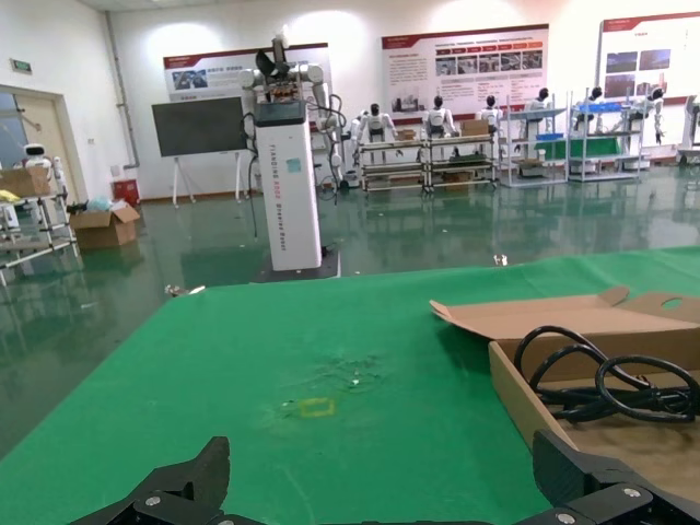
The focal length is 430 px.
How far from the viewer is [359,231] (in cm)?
420.0

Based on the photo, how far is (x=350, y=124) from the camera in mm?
6378

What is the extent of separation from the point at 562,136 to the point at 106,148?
6461mm

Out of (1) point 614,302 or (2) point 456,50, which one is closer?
(1) point 614,302

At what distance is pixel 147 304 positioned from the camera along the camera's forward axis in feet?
10.038

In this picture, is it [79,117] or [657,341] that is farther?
[79,117]

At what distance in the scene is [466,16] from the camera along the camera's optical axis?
608.2 cm

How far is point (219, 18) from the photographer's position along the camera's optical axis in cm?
611.6

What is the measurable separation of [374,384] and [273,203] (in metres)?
2.354

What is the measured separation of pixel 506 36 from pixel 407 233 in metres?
4.007

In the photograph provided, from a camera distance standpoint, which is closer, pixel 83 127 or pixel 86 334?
pixel 86 334

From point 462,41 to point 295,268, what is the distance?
194.94 inches

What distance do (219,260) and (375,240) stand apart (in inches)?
55.98

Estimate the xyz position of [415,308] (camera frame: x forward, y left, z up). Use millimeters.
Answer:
(732, -116, -83)

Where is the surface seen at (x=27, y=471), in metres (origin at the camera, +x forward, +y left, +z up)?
(0.434, 0.326, -0.216)

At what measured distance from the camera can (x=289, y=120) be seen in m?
2.673

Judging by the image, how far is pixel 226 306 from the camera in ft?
2.605

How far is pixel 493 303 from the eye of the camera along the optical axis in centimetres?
70.8

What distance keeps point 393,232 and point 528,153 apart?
9.746 ft

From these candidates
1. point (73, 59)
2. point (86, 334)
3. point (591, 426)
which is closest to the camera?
point (591, 426)

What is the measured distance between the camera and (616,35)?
6.007m

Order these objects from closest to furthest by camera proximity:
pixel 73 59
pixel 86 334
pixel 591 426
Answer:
pixel 591 426
pixel 86 334
pixel 73 59

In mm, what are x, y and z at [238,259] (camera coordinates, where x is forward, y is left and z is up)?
(3869, 973, 6)
